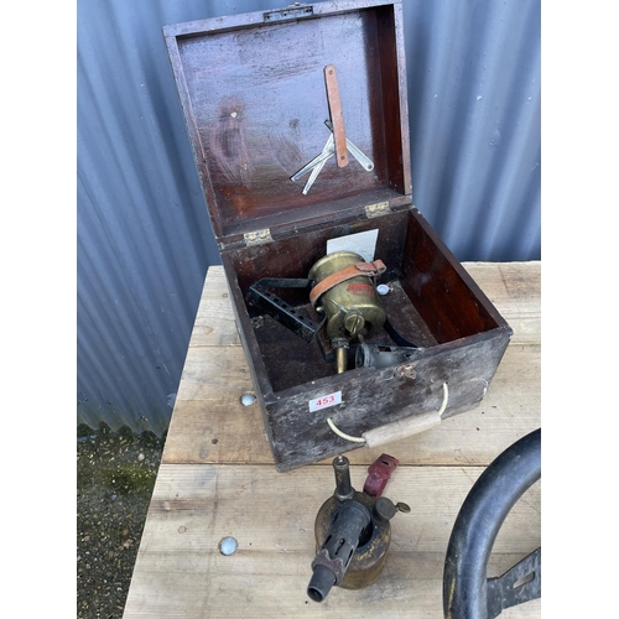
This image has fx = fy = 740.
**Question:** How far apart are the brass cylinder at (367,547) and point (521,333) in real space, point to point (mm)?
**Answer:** About 429 mm, straight-line.

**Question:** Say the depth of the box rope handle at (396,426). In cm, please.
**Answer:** Maybe 86.6 cm.

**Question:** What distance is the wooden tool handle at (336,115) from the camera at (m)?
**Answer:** It's 1.008 m away.

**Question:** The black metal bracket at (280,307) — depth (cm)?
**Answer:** Looks like 99.1 cm.

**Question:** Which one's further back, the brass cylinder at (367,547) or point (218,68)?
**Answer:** Point (218,68) is the farther one.

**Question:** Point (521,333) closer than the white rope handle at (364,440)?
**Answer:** No

